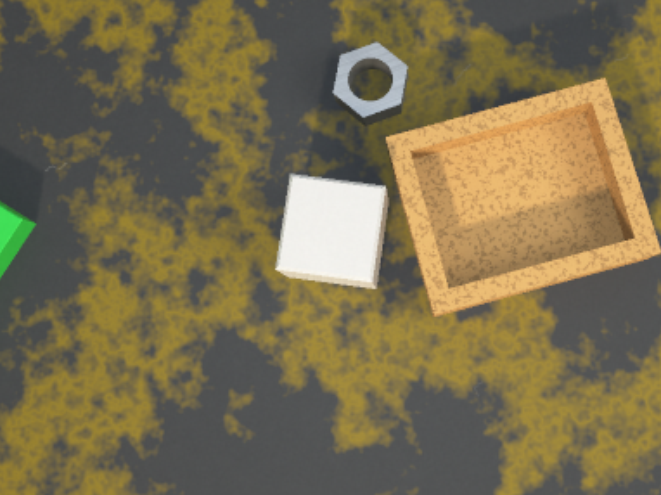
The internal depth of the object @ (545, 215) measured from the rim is 0.015 m.
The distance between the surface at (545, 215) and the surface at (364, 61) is 0.089 m.
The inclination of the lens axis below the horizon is 81 deg.
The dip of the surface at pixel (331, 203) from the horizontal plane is 0 deg.
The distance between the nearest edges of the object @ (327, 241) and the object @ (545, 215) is 0.005 m.
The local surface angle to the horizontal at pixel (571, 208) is 0 deg.
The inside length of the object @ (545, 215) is 0.067 m.
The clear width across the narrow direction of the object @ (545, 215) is 0.051 m.
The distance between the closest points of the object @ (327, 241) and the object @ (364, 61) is 0.028 m.
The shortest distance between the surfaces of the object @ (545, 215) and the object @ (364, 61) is 0.012 m.
